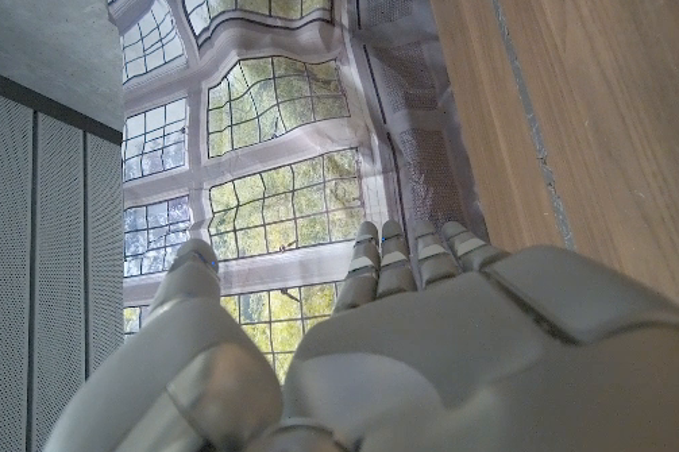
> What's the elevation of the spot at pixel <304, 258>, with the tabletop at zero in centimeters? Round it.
34 cm
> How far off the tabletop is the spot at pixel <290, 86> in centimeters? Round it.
31 cm
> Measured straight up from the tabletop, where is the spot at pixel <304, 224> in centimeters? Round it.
33 cm
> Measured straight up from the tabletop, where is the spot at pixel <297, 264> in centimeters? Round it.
35 cm
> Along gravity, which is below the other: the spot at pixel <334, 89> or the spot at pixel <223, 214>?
the spot at pixel <334, 89>
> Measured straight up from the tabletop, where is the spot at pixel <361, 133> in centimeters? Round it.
19 cm
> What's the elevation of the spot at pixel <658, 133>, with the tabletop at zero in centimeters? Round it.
0 cm
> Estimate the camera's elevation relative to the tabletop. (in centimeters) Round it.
16 cm
